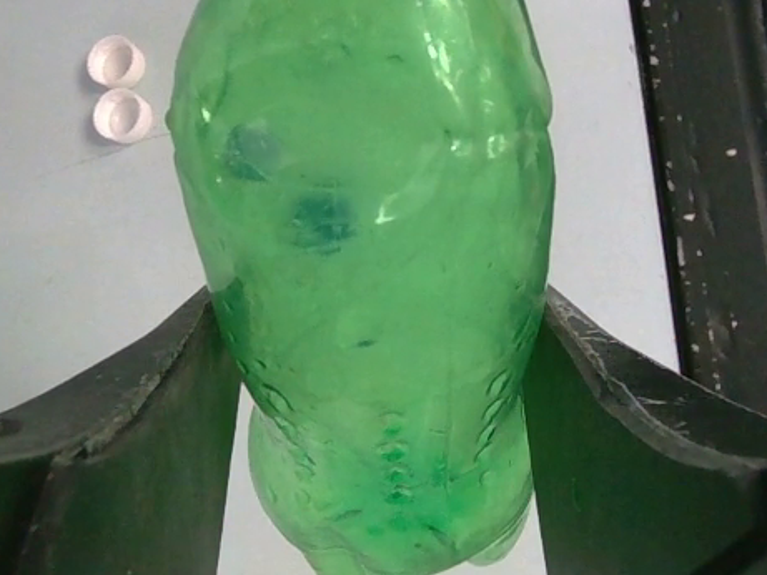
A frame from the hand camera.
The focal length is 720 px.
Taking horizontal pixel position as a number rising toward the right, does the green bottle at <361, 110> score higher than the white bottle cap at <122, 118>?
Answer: yes
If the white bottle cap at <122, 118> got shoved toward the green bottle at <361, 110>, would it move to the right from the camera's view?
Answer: yes
